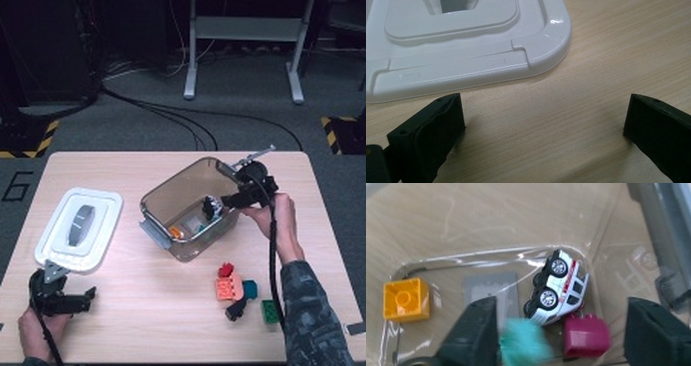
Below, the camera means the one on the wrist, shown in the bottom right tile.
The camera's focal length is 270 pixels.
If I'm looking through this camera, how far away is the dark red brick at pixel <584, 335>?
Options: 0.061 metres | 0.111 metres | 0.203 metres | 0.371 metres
0.203 metres
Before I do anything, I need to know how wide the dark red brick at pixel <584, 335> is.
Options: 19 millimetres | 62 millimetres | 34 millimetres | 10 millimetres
34 millimetres
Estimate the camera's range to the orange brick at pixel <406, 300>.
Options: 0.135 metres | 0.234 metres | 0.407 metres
0.234 metres
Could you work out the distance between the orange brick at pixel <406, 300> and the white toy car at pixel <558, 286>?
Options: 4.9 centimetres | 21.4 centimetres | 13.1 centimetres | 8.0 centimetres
13.1 centimetres
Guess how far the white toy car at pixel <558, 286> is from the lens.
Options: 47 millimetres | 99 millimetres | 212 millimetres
212 millimetres
